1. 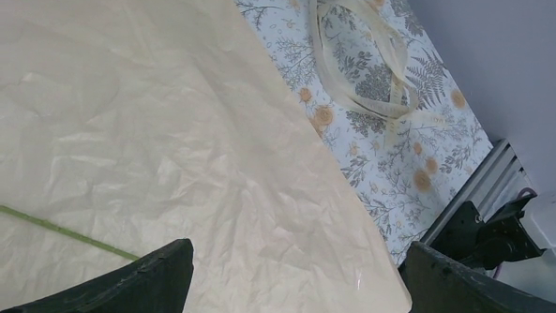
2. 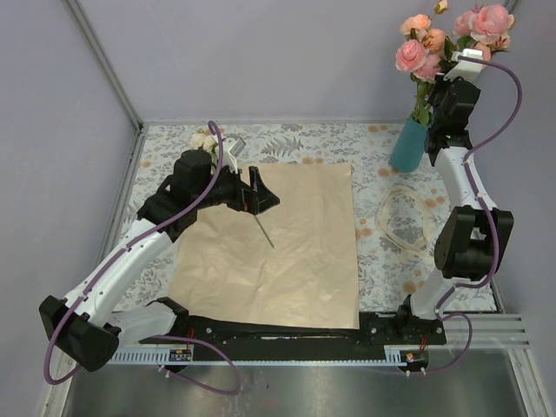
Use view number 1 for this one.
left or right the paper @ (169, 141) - Left.
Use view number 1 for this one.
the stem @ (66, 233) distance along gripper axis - 0.11 m.
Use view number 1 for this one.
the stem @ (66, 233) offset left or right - 0.21 m to the left.
